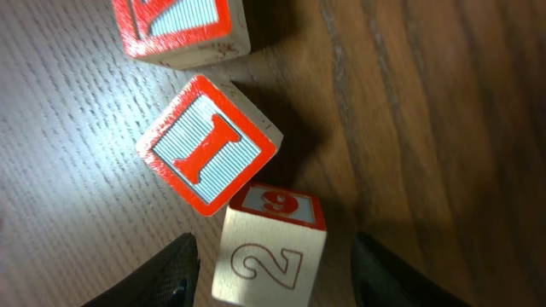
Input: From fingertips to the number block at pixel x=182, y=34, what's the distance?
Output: Estimated at 7.3 centimeters.
